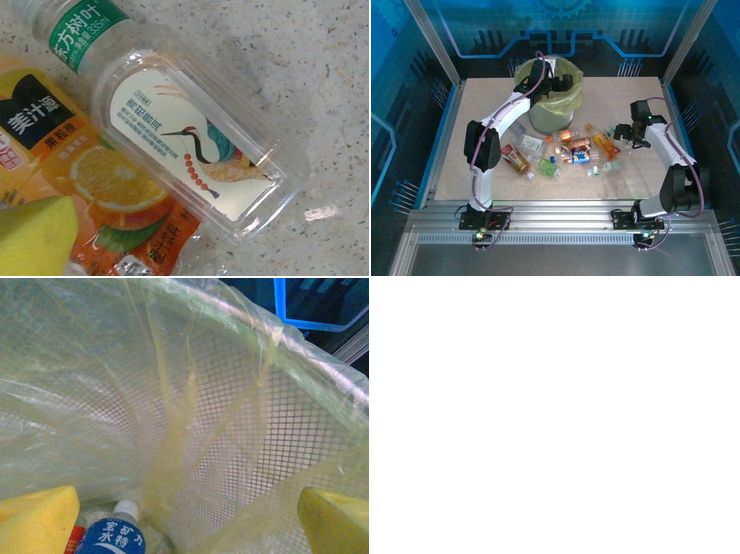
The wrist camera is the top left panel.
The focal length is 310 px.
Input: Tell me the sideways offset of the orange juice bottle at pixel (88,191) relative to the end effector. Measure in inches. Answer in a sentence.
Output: The arm's lateral step to align the jaws with the orange juice bottle at pixel (88,191) is 2.5 in left.
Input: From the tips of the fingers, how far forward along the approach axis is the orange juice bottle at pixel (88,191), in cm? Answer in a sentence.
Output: In the pointing direction, the distance still to close between the jaws and the orange juice bottle at pixel (88,191) is 3.9 cm.
